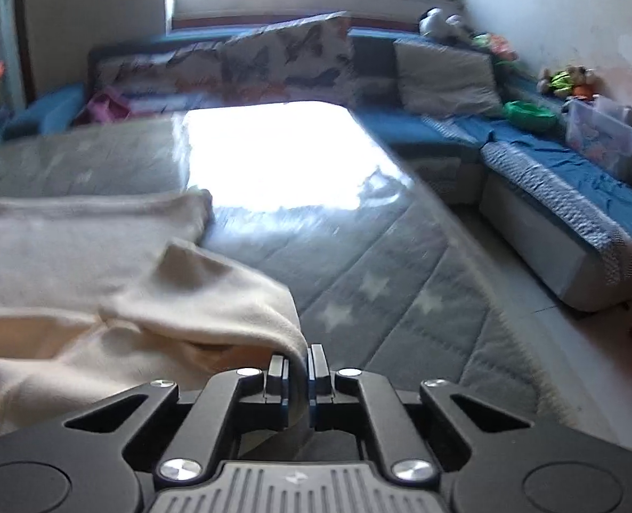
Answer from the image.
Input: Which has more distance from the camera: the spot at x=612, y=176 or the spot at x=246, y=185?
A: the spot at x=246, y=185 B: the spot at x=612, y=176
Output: B
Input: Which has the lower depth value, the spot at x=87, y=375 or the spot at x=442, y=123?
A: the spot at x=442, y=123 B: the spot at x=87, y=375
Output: B
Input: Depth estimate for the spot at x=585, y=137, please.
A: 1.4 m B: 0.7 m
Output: A
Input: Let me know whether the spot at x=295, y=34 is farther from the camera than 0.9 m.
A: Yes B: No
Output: A
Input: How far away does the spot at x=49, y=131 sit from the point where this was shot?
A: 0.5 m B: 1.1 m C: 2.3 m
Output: B
